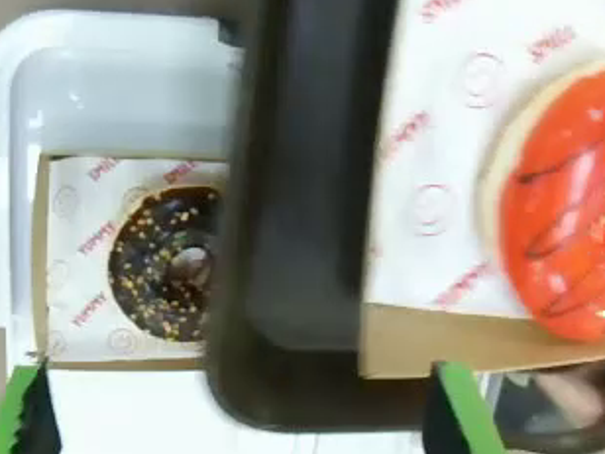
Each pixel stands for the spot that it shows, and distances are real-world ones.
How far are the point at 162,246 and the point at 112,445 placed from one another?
161mm

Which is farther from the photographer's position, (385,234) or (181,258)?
(181,258)

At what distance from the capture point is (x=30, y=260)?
0.377 m

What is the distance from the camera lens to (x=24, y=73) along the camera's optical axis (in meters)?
0.343

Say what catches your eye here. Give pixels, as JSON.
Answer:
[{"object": "dark tray", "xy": [285, 195]}]

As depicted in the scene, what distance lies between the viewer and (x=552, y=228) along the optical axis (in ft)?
0.671

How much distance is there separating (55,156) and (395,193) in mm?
220

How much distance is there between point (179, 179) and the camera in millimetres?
391

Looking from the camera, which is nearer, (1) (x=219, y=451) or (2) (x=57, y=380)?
(2) (x=57, y=380)

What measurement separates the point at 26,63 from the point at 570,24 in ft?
0.866

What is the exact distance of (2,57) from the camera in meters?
0.330

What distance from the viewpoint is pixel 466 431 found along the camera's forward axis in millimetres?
120

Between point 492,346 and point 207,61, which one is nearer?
point 492,346

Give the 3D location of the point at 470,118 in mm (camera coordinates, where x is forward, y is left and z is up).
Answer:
(212, -52, 32)

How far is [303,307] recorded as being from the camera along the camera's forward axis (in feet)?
0.795

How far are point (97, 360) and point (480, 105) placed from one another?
282mm

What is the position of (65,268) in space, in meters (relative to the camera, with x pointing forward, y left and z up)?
(0.397, 0.137, -0.025)

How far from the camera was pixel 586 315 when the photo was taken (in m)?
0.219
